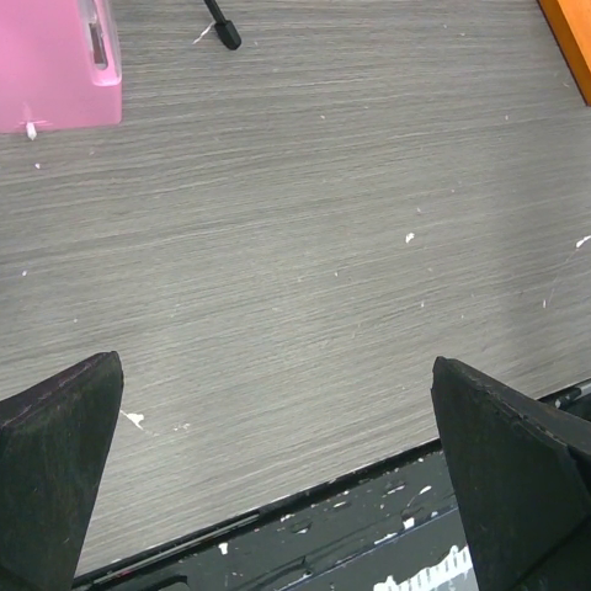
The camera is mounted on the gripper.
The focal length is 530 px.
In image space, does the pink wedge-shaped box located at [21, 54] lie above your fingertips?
Yes.

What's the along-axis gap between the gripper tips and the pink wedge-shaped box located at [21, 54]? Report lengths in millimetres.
Around 181 mm.

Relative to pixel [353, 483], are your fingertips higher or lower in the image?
Higher.

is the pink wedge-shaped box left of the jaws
Yes.

